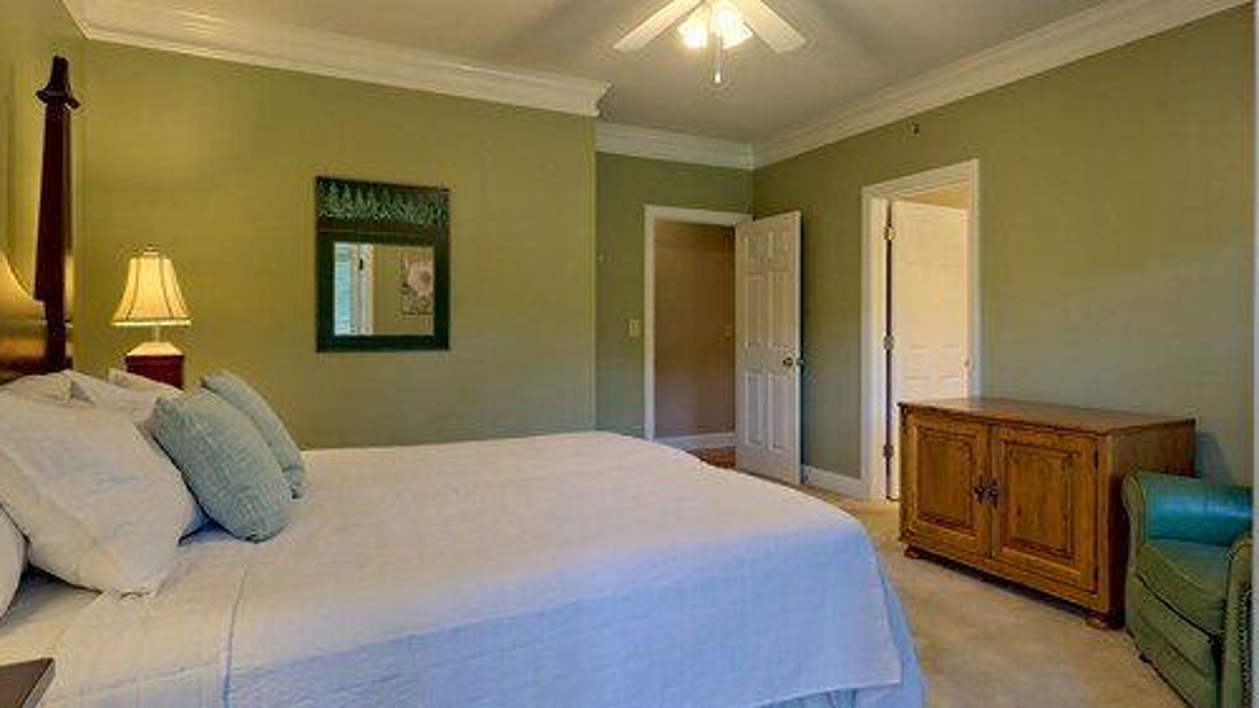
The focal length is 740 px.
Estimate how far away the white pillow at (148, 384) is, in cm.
233.4
